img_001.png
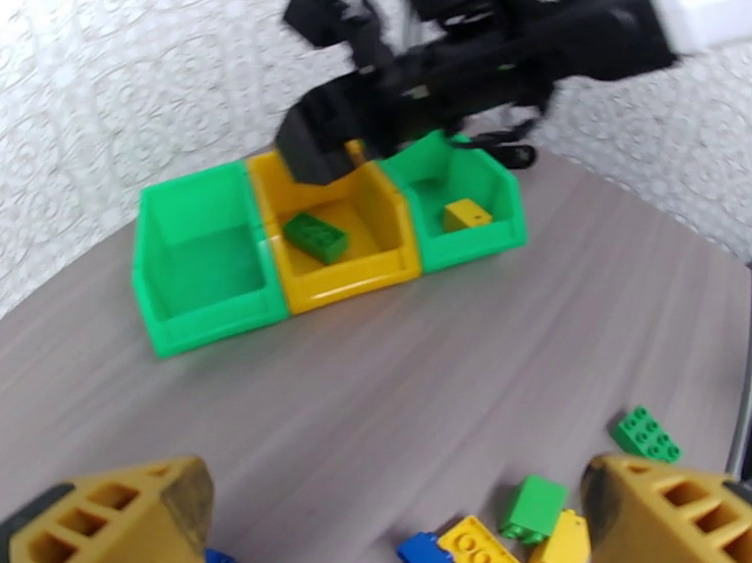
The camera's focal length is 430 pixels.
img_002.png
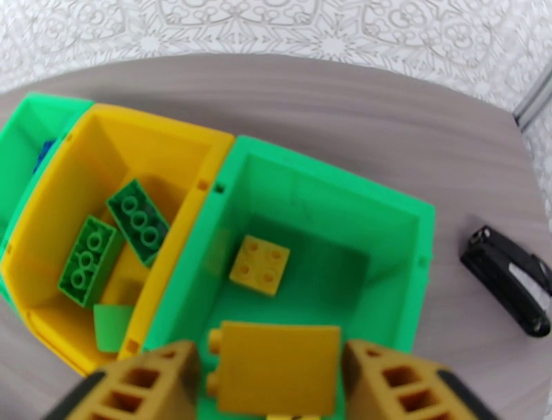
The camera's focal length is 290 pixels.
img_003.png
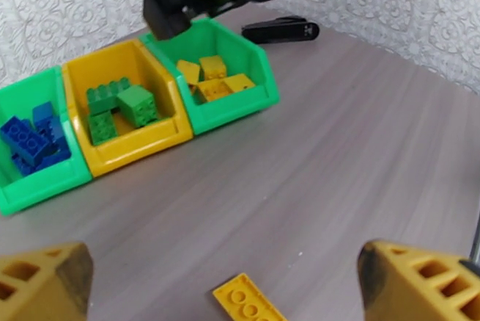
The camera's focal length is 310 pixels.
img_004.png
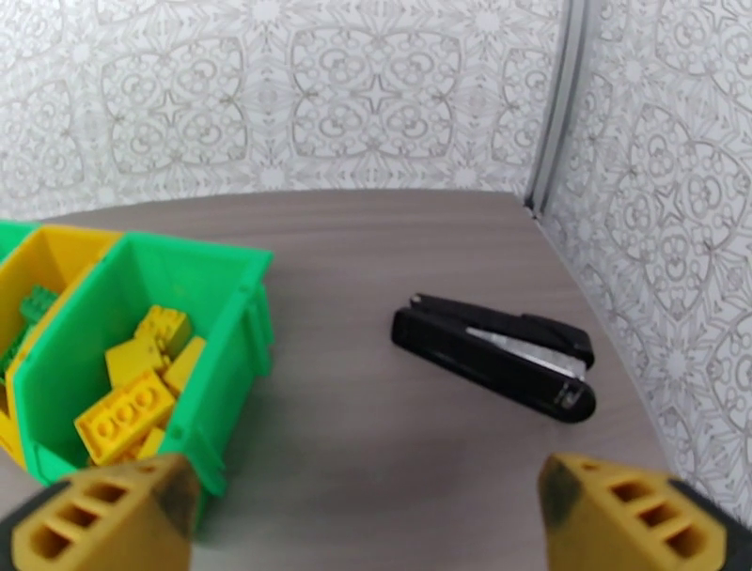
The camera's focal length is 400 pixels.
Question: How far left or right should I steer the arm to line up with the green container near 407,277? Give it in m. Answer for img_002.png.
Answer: 0.066 to the right

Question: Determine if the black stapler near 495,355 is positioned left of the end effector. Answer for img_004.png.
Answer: no

